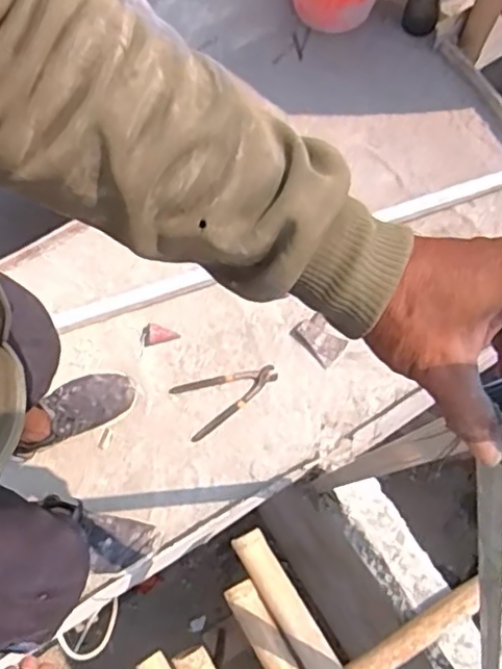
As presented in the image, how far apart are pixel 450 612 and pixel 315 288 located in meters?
1.097

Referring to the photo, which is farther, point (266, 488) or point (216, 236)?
point (266, 488)

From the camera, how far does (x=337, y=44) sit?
5.687ft

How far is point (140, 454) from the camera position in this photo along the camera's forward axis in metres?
1.315

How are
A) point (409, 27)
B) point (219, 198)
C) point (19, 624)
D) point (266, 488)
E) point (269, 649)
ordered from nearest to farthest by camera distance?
point (219, 198) < point (19, 624) < point (269, 649) < point (266, 488) < point (409, 27)

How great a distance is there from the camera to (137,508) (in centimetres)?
127.6

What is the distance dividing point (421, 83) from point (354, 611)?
1508mm

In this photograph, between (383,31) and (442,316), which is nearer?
(442,316)

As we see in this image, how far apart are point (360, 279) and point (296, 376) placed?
105.1cm

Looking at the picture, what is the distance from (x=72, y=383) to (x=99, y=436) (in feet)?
0.413

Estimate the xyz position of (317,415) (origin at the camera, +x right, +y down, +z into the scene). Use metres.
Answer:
(0.136, 0.174, 1.347)

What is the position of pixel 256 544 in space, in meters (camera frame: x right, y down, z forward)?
(0.010, 0.401, 1.198)

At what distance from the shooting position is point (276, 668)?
44.41 inches

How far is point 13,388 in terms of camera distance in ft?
1.141

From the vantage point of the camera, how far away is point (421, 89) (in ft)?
5.453

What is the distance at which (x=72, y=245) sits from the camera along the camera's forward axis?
1447mm

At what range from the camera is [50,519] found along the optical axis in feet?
2.753

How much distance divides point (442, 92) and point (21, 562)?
56.43 inches

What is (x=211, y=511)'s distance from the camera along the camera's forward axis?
1272mm

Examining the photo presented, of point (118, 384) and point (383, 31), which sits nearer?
point (118, 384)

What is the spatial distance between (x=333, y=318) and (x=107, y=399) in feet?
3.374

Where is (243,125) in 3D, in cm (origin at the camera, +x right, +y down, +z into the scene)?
(-0.4, -9.7, 31.6)

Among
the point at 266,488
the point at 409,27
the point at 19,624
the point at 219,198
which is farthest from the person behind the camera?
the point at 409,27
